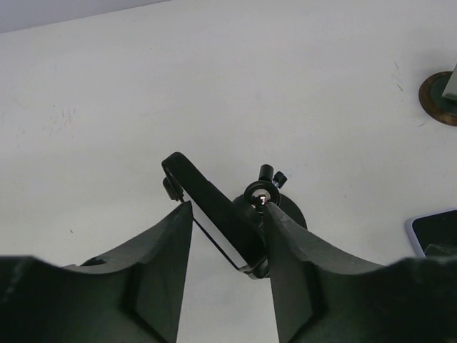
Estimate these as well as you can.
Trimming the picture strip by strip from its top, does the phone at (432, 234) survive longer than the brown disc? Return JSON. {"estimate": "yes"}
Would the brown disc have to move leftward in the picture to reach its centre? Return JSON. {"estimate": "yes"}
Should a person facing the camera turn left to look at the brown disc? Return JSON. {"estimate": "yes"}
